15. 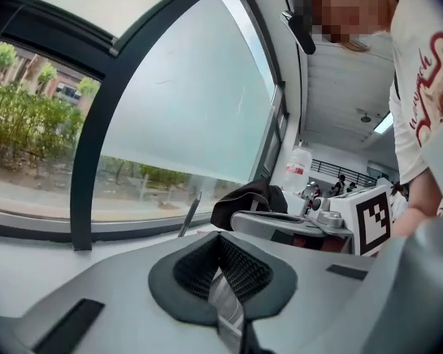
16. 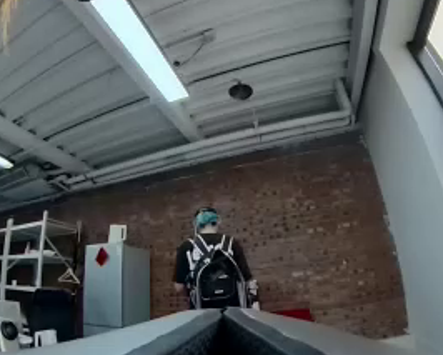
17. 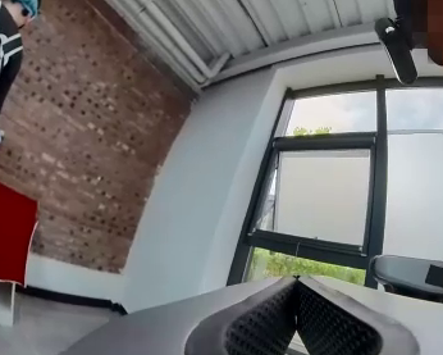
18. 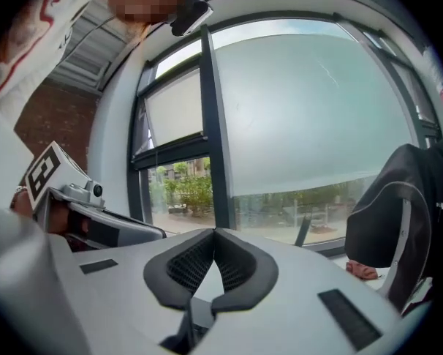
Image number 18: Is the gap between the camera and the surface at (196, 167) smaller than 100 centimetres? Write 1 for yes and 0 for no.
1
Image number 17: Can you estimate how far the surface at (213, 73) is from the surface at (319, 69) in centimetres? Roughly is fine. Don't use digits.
One hundred fifteen centimetres
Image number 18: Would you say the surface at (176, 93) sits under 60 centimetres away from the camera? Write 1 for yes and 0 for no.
0
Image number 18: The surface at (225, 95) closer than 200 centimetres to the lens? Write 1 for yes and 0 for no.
1
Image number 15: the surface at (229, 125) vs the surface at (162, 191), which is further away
The surface at (229, 125)
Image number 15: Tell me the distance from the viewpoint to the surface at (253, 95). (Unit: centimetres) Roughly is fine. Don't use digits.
One hundred eleven centimetres
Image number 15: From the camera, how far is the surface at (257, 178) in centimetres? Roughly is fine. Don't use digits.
One hundred sixty-nine centimetres
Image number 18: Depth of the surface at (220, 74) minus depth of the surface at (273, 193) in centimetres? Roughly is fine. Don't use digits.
Nine centimetres
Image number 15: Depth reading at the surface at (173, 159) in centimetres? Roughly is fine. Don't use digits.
Sixty-six centimetres
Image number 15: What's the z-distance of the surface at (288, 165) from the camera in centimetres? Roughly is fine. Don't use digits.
One hundred seventeen centimetres
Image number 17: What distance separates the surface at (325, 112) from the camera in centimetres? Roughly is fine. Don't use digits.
One hundred fifty-three centimetres
